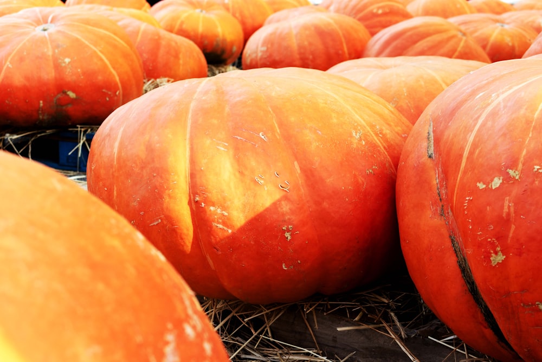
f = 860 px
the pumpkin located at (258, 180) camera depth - 1.62 m
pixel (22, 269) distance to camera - 0.94 m
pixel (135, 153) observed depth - 1.69 m
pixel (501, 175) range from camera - 1.40 m
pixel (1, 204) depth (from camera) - 0.97 m
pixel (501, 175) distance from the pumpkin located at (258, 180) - 0.45 m
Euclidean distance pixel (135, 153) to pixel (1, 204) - 0.73 m
